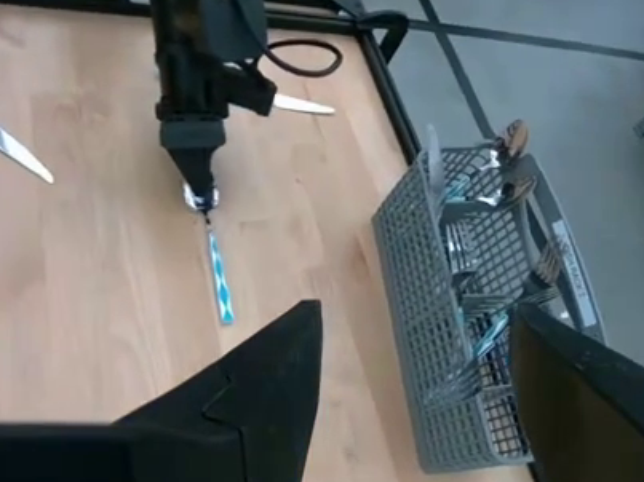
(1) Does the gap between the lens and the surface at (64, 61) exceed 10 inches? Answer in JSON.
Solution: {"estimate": true}
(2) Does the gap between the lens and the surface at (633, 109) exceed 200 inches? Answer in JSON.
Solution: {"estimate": false}
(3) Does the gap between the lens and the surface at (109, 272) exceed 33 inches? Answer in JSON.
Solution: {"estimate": false}
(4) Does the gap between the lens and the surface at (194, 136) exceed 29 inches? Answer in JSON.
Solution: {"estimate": false}
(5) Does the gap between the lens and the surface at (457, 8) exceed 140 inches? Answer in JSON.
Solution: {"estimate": false}
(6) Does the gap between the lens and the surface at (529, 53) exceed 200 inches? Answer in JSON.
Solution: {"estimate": false}
